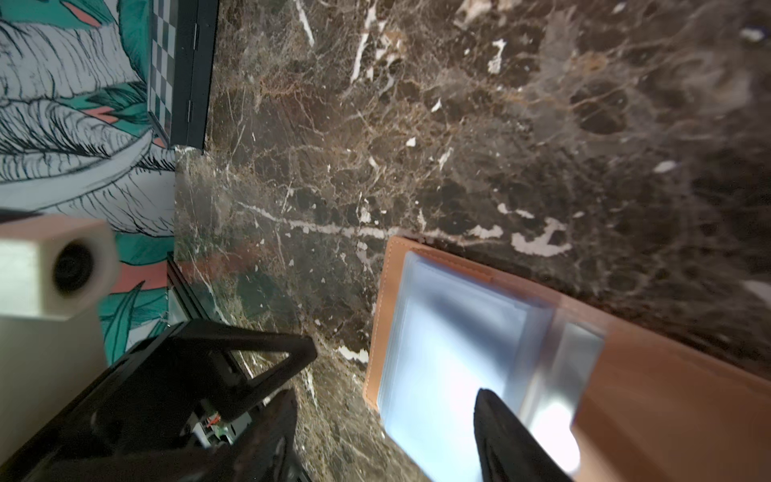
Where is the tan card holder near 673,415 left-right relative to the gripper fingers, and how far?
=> right: 9.0cm
